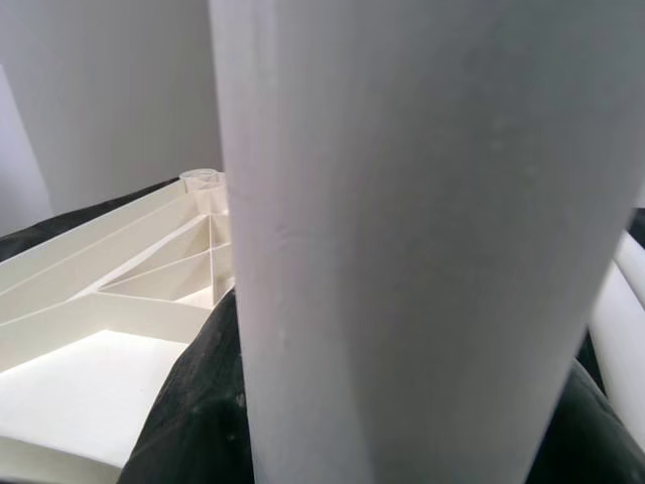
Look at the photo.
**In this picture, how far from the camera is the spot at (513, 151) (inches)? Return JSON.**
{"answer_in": 2}

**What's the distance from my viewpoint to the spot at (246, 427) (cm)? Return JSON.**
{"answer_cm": 6}

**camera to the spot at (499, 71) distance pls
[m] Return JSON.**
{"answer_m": 0.04}

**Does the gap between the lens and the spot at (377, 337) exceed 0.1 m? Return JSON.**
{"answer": false}

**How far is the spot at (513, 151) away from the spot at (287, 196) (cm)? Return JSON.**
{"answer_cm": 3}

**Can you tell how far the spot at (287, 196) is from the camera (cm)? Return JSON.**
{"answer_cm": 5}

